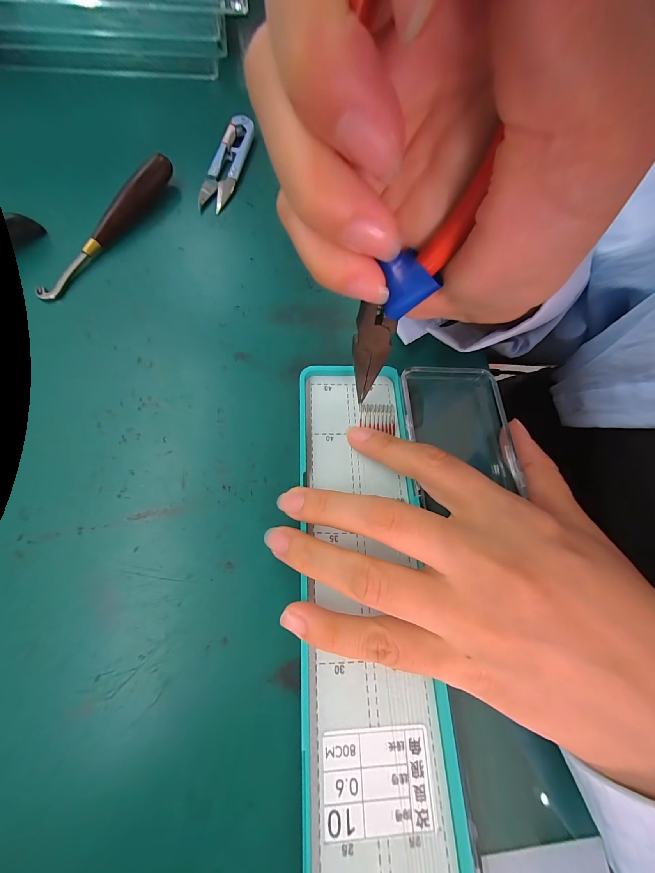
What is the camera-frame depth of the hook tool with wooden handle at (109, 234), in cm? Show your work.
Edge pixels: (168, 160), (48, 302)
Actual size across the view ≈ 12.2 cm
Apparent size = √((168 − 48)² + (302 − 160)²) = 186 px
Focal length ≈ 300 px
Distance = focal length × actual size ÷ apparent size = 300 × 12.2 ÷ 186 = 19.7 cm
